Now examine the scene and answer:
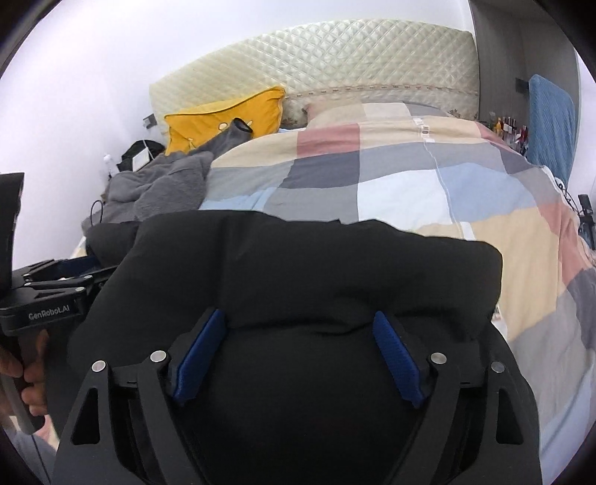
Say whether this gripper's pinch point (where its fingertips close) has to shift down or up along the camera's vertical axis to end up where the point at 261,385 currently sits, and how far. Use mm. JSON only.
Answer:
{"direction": "down", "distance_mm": 24}

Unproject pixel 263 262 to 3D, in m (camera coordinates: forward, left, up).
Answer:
(0.126, 0.018, -0.007)

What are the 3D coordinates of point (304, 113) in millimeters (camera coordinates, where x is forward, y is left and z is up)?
(923, -39, 618)

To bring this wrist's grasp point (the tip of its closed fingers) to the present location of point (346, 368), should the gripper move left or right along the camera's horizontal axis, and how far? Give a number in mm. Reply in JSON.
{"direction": "right", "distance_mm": 22}

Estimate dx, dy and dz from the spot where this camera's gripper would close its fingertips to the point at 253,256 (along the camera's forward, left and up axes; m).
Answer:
(0.001, 0.026, 0.032)

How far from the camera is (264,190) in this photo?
51.9 centimetres

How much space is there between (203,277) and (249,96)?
103.5 centimetres

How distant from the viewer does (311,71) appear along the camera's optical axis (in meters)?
0.787

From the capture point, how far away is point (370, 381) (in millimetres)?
85

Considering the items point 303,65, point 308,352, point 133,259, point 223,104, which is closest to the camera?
point 308,352

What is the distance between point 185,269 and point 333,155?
53.7cm

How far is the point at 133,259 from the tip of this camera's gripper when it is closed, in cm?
11.8

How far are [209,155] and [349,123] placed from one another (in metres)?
0.477

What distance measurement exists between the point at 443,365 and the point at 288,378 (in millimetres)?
65

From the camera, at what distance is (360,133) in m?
0.591

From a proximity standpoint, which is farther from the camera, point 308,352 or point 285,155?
point 285,155

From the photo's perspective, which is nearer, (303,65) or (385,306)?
(385,306)

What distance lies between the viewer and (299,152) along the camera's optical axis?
611 mm

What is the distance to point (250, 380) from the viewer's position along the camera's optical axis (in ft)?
0.291

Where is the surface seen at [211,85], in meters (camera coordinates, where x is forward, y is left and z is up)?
(0.866, 0.422, 0.810)

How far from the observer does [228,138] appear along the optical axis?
775 mm

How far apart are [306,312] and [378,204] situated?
0.349 m

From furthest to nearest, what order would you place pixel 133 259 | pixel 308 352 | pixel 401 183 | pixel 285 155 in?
1. pixel 285 155
2. pixel 401 183
3. pixel 133 259
4. pixel 308 352

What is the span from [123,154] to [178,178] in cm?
123.5

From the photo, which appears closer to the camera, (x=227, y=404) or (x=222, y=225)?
(x=227, y=404)

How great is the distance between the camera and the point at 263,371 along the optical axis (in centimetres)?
9.3

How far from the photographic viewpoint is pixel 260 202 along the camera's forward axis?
47.7 centimetres
